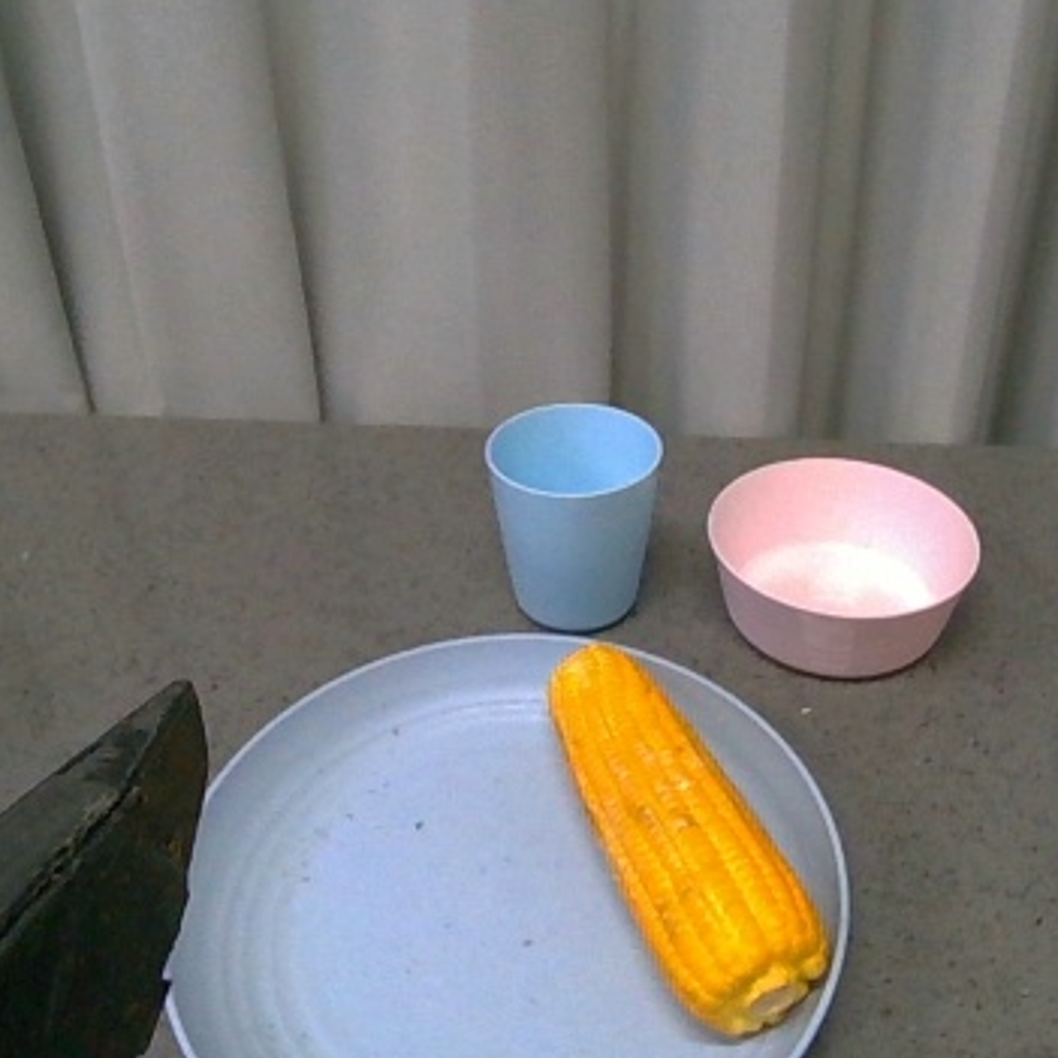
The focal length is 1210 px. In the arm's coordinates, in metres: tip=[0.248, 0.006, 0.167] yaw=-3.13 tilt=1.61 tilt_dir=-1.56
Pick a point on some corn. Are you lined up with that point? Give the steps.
Corn: at (730, 923)
Where the gripper would land, going straight down: below the image
Gap right in the image ≈ 0.030 m
Gap up in the image ≈ 0.171 m
Image right, in the arm's axes = (cos(yaw), sin(yaw)) = (cos(-3.13), sin(-3.13)) = (-1.000, -0.012)
Image up, in the arm's axes = (-sin(yaw), cos(yaw)) = (0.012, -1.000)
Move = gap right * image right + gap up * image up = 0.030 * (-1.000, -0.012) + 0.171 * (0.012, -1.000) = (-0.028, -0.171) m
Goal = tip + move = (0.248, 0.006) + (-0.028, -0.171) = (0.220, -0.165) m
Distance to move = sqrt((-0.028)^2 + (-0.171)^2) = 0.173 m
Lined up (within 0.02 m)? 0.173 >= 0.02, so no
